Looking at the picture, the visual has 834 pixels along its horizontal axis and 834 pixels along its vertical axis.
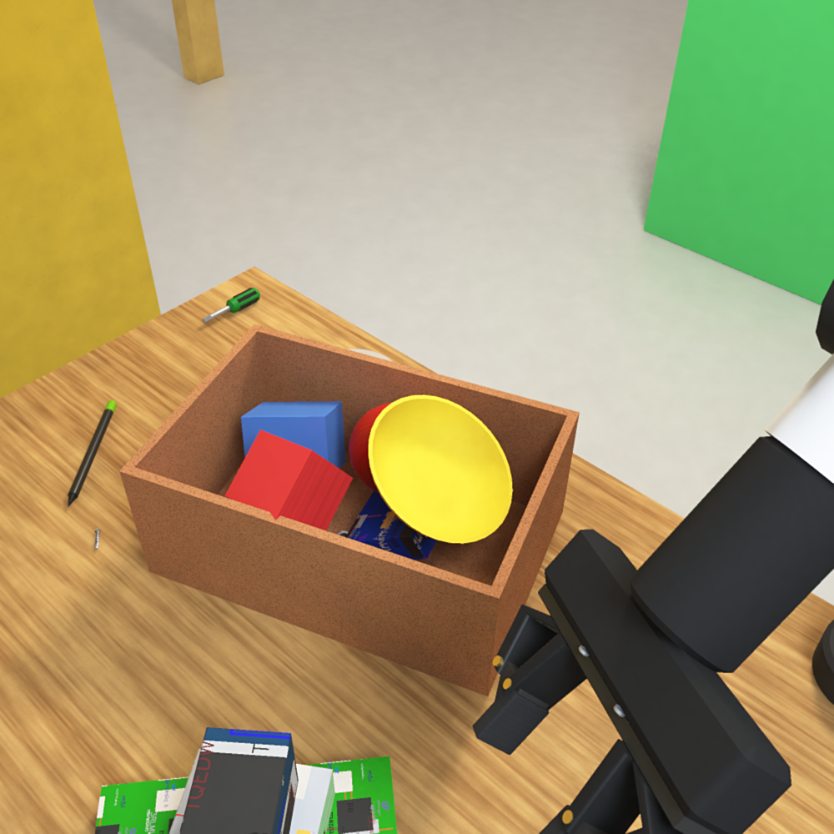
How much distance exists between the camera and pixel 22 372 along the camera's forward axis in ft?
4.145

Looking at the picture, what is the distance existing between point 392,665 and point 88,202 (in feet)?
2.628

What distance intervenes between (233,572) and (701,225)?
6.182 ft

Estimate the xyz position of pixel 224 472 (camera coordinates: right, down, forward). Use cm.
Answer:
(-17.4, 5.0, 84.2)

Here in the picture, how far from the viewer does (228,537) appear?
2.287ft

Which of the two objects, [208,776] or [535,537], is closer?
[208,776]

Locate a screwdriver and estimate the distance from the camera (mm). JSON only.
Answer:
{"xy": [236, 303], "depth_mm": 1040}

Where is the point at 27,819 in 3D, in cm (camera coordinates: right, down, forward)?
(-26.1, 26.9, 62.5)

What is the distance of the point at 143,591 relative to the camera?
0.764 metres

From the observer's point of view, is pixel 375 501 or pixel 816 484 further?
pixel 375 501

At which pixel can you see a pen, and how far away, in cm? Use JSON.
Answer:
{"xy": [91, 452], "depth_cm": 87.1}

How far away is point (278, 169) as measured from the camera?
8.741ft

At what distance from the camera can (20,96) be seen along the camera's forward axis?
1084mm

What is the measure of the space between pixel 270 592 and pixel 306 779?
0.169 meters

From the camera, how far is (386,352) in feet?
3.281

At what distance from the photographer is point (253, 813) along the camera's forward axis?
1.682 ft

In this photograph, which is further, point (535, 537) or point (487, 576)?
point (487, 576)

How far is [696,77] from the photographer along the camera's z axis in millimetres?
2118

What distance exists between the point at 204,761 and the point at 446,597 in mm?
190
